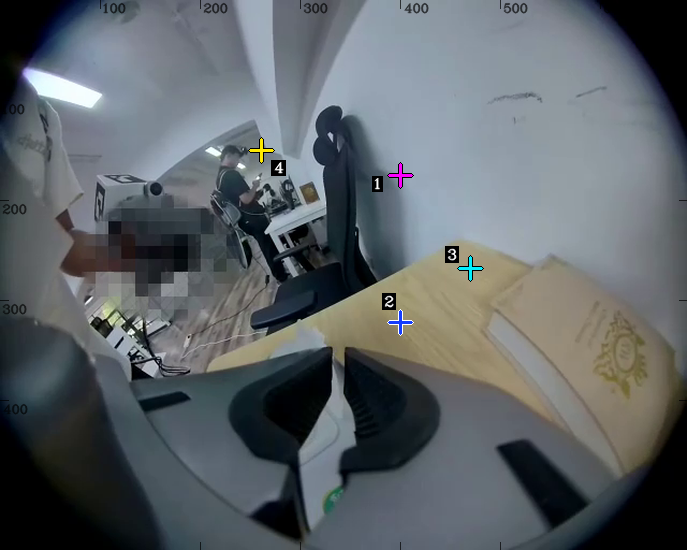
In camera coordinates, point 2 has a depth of 21.4 centimetres.
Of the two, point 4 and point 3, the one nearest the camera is point 3.
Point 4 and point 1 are 387.8 centimetres apart.
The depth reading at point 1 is 40.7 centimetres.
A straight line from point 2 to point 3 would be 16.2 centimetres long.
